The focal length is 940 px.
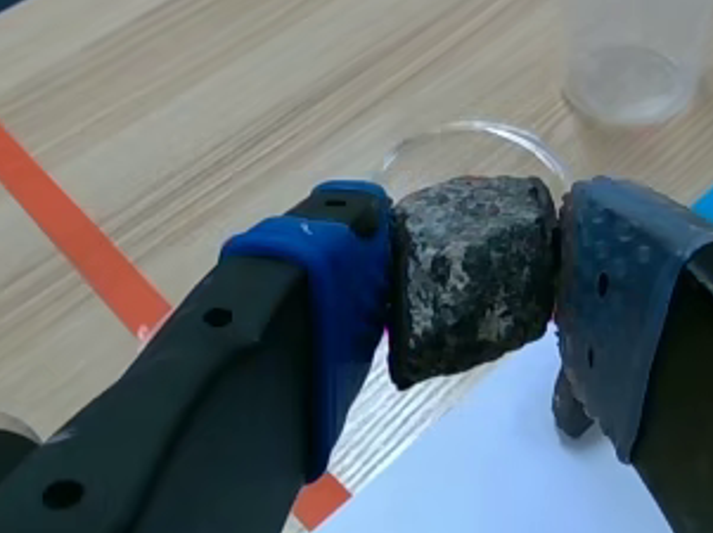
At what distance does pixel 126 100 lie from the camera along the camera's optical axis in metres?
0.495

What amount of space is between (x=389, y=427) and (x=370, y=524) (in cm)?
3.9

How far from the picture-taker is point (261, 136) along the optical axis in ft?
1.530

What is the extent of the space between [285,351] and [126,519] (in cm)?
3.7

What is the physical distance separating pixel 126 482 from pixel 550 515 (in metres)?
0.272

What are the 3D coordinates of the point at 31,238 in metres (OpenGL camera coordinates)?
(-0.151, 0.014, -0.441)

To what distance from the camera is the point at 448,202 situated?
0.142m

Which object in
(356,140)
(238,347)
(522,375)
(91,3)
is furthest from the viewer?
(91,3)

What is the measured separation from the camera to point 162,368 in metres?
0.094

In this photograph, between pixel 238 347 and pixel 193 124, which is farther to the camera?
pixel 193 124

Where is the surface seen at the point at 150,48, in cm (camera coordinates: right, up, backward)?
(-11.5, 12.2, -52.1)

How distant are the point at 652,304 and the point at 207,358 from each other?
0.183 ft

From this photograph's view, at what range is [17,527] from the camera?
7.5 cm

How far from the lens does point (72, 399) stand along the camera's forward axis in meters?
0.382

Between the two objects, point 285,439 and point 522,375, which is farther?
point 522,375

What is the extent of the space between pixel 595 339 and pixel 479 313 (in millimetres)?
18

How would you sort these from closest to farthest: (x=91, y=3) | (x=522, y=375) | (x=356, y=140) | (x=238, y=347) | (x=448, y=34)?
1. (x=238, y=347)
2. (x=522, y=375)
3. (x=356, y=140)
4. (x=448, y=34)
5. (x=91, y=3)

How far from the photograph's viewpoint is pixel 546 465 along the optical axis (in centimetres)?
34.0

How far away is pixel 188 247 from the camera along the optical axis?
0.426 metres

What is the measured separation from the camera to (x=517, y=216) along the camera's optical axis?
5.46 inches

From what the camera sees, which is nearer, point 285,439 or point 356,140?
point 285,439

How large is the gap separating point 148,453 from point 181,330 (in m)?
0.020

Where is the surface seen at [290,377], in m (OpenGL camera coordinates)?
(-0.008, -0.013, -0.113)
